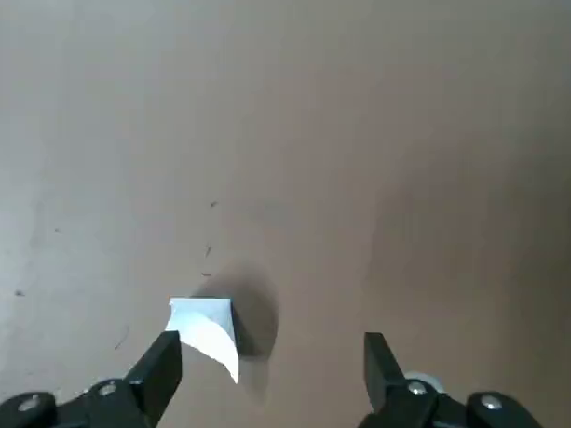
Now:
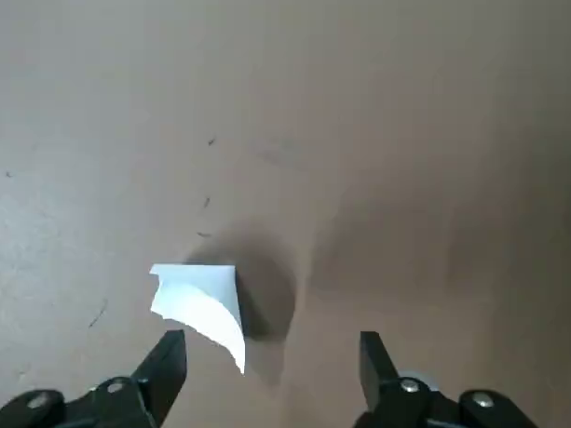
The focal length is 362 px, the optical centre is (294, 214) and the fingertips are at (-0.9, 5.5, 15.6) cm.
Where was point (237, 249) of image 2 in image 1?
[233, 286]
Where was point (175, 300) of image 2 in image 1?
[186, 325]
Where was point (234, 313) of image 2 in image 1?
[231, 336]
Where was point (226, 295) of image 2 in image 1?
[225, 321]
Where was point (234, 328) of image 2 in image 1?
[230, 348]
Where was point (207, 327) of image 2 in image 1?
[208, 348]
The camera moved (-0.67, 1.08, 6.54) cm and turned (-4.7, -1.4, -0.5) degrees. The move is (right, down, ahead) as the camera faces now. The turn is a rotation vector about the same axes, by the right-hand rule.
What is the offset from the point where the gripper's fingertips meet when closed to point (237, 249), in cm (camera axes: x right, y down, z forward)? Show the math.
In image 1: (233, 286)
Lens distortion: small
Corrected for the turn = (233, 286) rotated by (4.7, 1.4, 0.5) degrees = (242, 255)
Disparity in y = 255 − 249 = 6 px, too small to triangulate
Estimated depth ≈ 21.8 cm
Right of the camera = (x − centre x) × depth / focal length = (237 − 294) × 21.8 / 362 = -3.4 cm
Down from the camera = (y − centre y) × depth / focal length = (249 − 214) × 21.8 / 362 = 2.1 cm
Offset = (right, down, depth) − fingertips = (-3.4, 2.1, 21.8) − (-0.9, 5.5, 15.6) = (-2.5, -3.4, 6.2) cm
Between the fingers? no
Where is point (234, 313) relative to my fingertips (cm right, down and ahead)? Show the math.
In image 1: (231, 336)
Lens distortion: small
Corrected for the turn = (231, 336) rotated by (4.7, 1.4, 0.5) degrees = (241, 303)
Disparity in y = 303 − 313 = -10 px
Pixels from centre = 303 − 214 = 89 px
Depth = (focal length × move down − pixels from centre × move ahead) / disparity = (362 × 1.08 − 89 × 6.54) / (-10) = (390.96 − 582.06) / (-10) = -191.1 / (-10) = 19.1 cm
Right of the camera = (x − centre x) × depth / focal length = (234 − 294) × 19.1 / 362 = -3.2 cm
Down from the camera = (y − centre y) × depth / focal length = (313 − 214) × 19.1 / 362 = 5.2 cm
Offset = (right, down, depth) − fingertips = (-3.2, 5.2, 19.1) − (-0.9, 5.5, 15.6) = (-2.3, -0.3, 3.5) cm
Between the fingers? no
